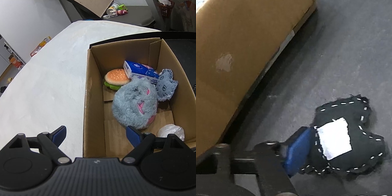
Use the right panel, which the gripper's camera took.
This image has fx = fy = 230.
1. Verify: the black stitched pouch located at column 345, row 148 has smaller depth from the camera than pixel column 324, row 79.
yes
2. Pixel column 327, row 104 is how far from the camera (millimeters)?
144 mm
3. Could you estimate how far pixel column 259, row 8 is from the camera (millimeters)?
151 mm
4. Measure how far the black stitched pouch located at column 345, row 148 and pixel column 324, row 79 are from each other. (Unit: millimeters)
73 mm
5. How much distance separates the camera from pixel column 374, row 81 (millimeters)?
168 mm
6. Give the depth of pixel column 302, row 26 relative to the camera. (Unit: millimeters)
215 mm
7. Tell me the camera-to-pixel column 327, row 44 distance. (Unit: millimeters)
197 mm
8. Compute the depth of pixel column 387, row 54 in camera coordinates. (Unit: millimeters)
172 mm
